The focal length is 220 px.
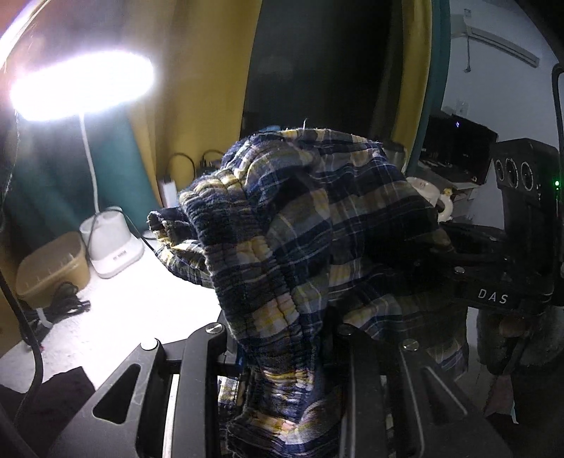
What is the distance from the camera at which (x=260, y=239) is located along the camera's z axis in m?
0.078

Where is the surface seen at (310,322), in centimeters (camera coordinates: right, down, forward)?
(1.1, 3.4, 7.6)

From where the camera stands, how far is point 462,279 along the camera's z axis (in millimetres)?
97

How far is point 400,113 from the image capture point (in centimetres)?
62.9

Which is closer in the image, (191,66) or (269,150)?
(269,150)

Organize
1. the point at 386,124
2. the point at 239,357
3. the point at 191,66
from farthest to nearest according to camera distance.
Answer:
1. the point at 386,124
2. the point at 191,66
3. the point at 239,357

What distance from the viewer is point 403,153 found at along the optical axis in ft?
1.336

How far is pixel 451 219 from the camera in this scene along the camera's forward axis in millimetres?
430

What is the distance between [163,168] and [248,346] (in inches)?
16.06

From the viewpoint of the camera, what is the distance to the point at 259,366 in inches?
2.92

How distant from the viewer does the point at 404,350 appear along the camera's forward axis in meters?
0.062

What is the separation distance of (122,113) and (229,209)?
0.881 feet

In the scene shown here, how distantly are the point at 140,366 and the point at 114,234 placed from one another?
0.330 meters

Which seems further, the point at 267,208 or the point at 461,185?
the point at 461,185

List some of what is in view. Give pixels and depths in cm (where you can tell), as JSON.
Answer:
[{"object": "plaid pants", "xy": [317, 239], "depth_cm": 8.8}, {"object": "white textured table", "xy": [124, 310], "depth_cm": 22.8}, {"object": "lit desk lamp", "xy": [83, 84]}, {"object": "tan container", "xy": [53, 267]}]

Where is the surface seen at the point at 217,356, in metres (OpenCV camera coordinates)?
(-0.024, 0.046, 0.069)

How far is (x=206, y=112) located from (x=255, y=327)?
399 millimetres

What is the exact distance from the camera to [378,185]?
11.2cm
